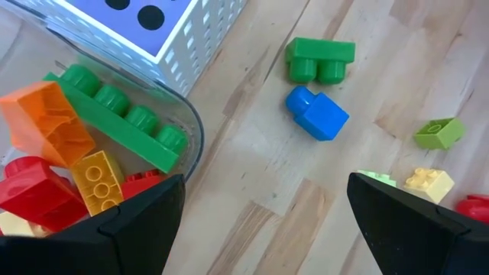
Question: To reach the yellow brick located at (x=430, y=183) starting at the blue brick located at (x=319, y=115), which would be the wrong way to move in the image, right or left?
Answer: left

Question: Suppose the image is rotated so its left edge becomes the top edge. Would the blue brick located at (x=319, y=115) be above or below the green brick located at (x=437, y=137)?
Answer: above

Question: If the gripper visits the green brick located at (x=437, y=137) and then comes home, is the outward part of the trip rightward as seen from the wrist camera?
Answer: yes

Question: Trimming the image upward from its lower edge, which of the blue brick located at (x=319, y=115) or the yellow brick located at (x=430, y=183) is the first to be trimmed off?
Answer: the yellow brick

